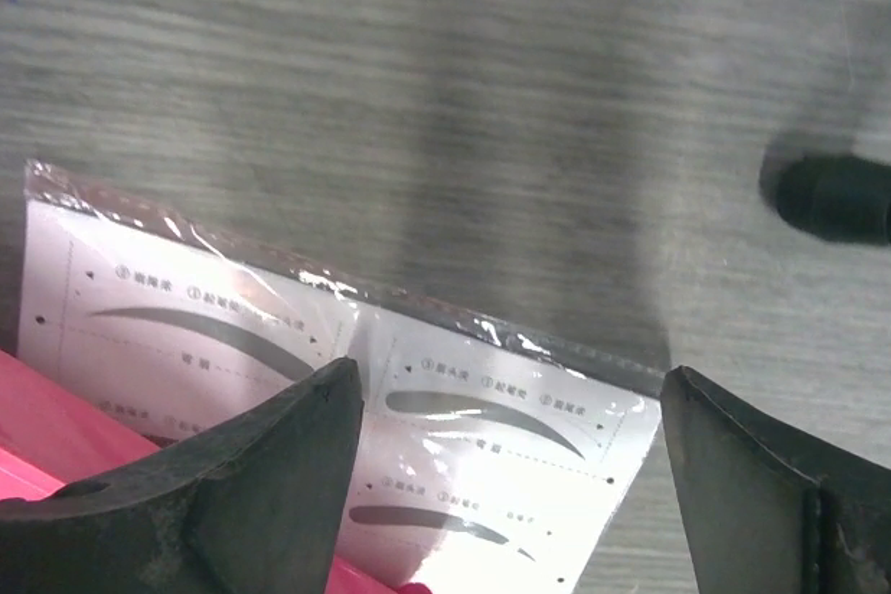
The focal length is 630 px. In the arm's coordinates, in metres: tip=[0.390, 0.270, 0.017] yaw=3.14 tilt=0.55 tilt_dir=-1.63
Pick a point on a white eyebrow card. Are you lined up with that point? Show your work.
White eyebrow card: pixel (417, 456)
Going straight down, the gripper lands at: (510, 373)
Error right in the picture ≈ -0.024 m
Error up in the picture ≈ -0.023 m
Picture right, in the arm's axes = (cos(yaw), sin(yaw)) = (cos(3.14), sin(3.14)) = (-1.000, 0.002)
Picture up, in the arm's axes = (-sin(yaw), cos(yaw)) = (-0.002, -1.000)
Move = error right × picture right + error up × picture up = -0.024 × (-1.000, 0.002) + (-0.023) × (-0.002, -1.000) = (0.024, 0.023) m
New position = tip + move = (0.390, 0.270) + (0.024, 0.023) = (0.414, 0.293) m
Distance to move = √(0.024² + 0.023²) = 0.033 m
Lined up (within 0.02 m)? 0.033 ≥ 0.02, so no
